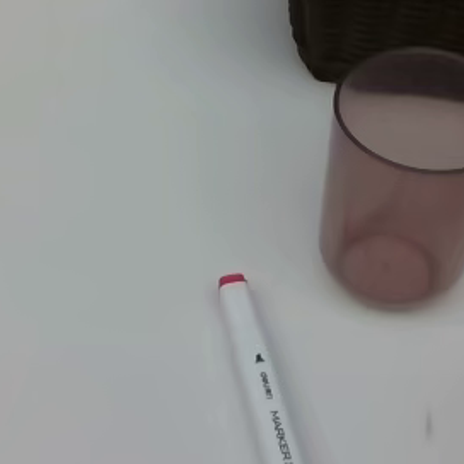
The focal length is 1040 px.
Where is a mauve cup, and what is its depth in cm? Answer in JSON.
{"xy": [427, 121], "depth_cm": 37.1}
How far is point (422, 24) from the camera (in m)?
0.446
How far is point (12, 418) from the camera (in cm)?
37.9
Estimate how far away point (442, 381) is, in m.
0.385
